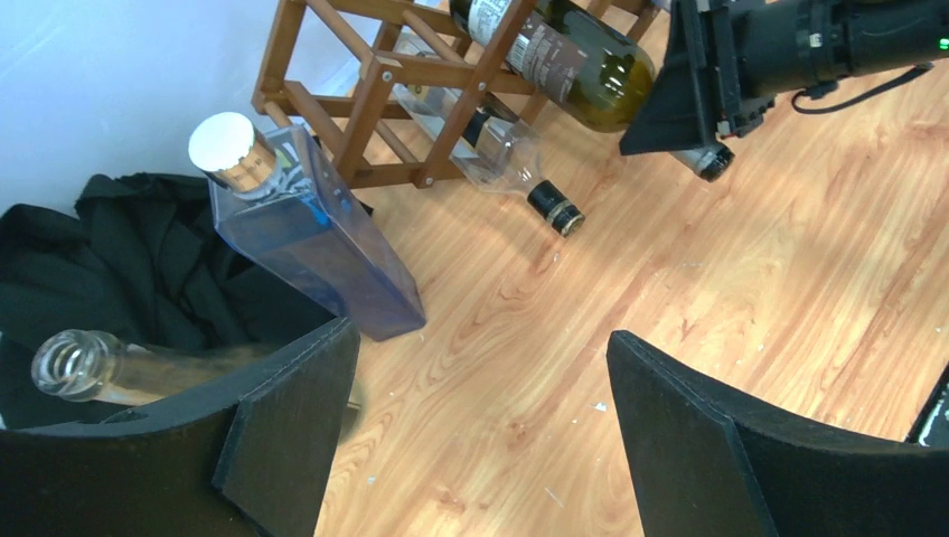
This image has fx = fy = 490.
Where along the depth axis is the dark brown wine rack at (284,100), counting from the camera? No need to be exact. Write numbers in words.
Forty-three centimetres
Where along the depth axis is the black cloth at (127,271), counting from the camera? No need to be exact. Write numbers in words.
Forty-four centimetres
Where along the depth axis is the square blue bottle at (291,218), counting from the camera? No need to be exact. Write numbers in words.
Twenty-seven centimetres
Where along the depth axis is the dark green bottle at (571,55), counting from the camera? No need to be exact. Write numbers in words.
Thirty-nine centimetres
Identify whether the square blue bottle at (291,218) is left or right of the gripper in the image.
Left
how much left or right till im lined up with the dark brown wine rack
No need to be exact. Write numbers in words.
Left: eighteen centimetres
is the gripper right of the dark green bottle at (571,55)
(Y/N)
N
